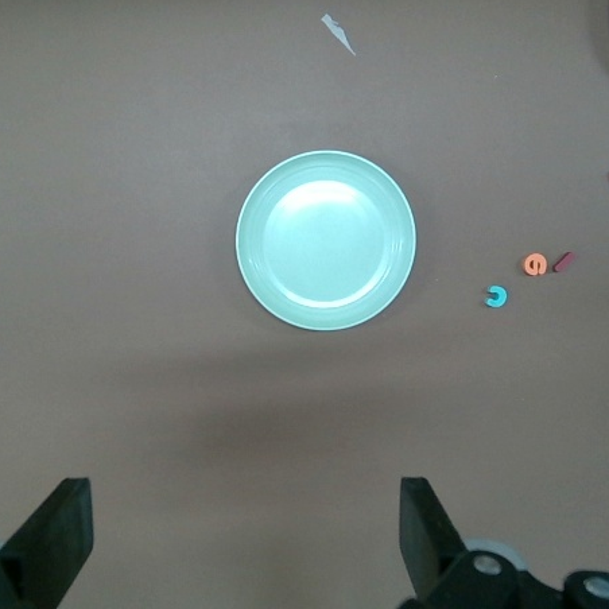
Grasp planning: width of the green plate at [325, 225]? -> 19.7 cm
